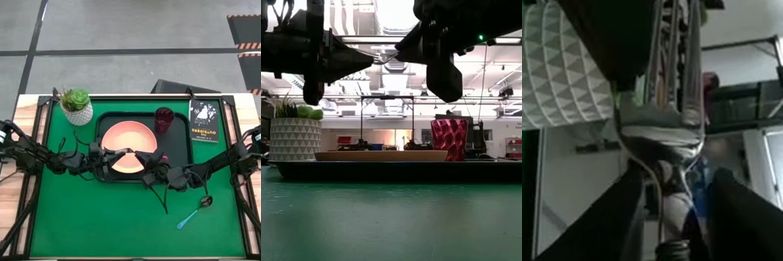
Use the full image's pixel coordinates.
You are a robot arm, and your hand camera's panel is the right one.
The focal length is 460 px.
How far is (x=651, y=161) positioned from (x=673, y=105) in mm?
18

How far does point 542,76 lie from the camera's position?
1.382ft

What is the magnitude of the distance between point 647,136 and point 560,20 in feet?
1.105

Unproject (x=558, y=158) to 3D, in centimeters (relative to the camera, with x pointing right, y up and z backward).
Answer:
(-65.2, -18.9, -316.3)

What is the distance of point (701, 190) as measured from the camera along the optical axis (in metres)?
0.110

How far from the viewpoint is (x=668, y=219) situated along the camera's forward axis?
3.94 inches

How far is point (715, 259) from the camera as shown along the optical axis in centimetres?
9.6

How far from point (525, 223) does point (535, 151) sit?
0.086m

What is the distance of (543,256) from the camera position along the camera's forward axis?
66 mm

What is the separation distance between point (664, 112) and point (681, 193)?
24mm

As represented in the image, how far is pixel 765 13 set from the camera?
4780 millimetres

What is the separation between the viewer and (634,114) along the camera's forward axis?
0.385 ft

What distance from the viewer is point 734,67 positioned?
4.606 m

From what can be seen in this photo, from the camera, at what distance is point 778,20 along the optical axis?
15.695 ft

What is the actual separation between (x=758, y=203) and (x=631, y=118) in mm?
43

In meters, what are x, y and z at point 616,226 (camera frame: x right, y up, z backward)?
(-0.006, -0.016, -0.075)

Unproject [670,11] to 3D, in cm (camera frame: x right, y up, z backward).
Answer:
(0.5, 3.5, -13.5)

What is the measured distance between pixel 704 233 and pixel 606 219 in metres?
0.031
